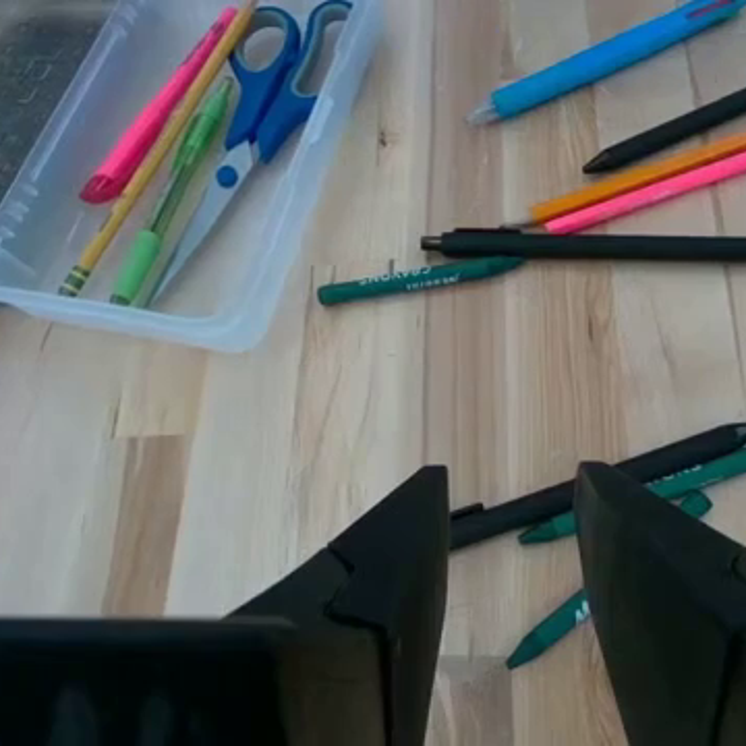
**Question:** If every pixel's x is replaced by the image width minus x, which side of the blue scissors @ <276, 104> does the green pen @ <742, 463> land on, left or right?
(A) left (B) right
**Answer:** A

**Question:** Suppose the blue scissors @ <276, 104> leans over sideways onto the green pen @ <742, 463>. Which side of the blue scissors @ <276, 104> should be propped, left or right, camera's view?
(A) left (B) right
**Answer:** B

